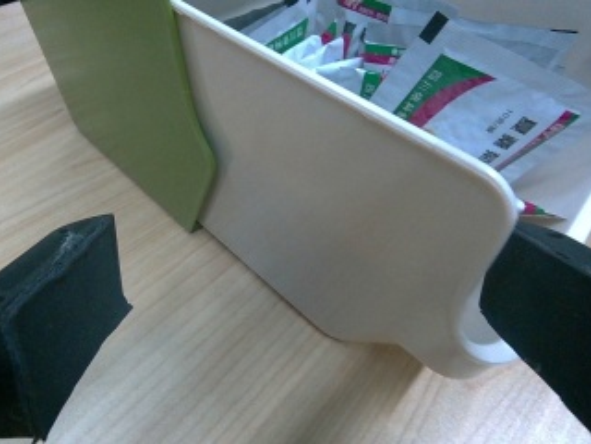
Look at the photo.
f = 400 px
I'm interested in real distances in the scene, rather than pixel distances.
[request] What distance is there between the spot at (159, 78) and the spot at (200, 52)?
[reply] Just about 25 mm.
[request] Does the spot at (95, 274) appear deeper in the image than the spot at (285, 343)? (Y/N)
[reply] N.
[request] How far is the spot at (159, 78) from me, looking through this camera?
[reply] About 127 mm from the camera.
